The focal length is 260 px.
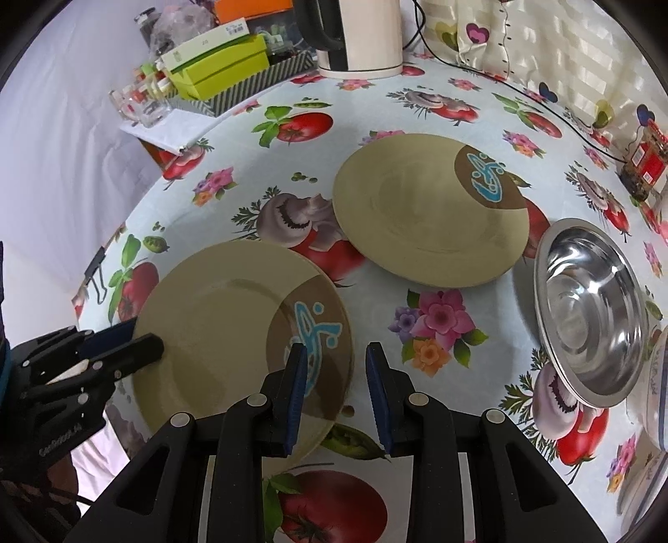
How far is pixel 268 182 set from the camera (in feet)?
0.713

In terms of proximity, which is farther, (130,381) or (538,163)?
(538,163)

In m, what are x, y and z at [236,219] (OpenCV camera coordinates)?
(-0.084, -0.056, 0.206)

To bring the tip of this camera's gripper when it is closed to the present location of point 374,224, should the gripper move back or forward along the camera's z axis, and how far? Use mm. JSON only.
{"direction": "forward", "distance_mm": 38}

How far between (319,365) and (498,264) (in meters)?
0.122

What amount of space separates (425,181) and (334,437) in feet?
0.623

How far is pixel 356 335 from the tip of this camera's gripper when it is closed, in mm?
26

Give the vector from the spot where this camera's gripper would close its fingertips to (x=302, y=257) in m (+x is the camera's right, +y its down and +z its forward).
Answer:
(-0.019, -0.052, 0.016)

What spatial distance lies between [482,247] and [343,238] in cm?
9.7

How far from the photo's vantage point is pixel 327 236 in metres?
0.182

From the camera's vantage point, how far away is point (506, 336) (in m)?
0.133

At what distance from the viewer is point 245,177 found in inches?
8.94

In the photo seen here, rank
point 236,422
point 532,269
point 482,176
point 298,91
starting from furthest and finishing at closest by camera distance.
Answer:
point 298,91, point 482,176, point 532,269, point 236,422

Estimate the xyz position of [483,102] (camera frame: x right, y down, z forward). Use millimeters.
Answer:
(211, -254, 247)

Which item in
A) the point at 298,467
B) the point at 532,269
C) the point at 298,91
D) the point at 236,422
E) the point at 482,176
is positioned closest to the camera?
the point at 236,422

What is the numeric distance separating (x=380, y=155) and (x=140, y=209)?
11.34 inches

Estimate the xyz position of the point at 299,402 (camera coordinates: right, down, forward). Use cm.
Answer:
(-1.2, 4.3, 8.6)

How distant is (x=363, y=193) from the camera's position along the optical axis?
179 millimetres

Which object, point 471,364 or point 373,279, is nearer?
point 471,364

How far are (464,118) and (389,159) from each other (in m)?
0.150

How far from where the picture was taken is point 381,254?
152mm

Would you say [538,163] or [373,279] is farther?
[538,163]

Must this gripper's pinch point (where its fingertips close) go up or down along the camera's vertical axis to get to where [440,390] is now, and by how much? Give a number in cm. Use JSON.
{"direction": "down", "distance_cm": 2.4}

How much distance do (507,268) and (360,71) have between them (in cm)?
35.0

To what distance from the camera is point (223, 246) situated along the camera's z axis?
0.485 ft

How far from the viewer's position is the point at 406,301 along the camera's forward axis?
0.505ft

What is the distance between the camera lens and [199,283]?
0.145m
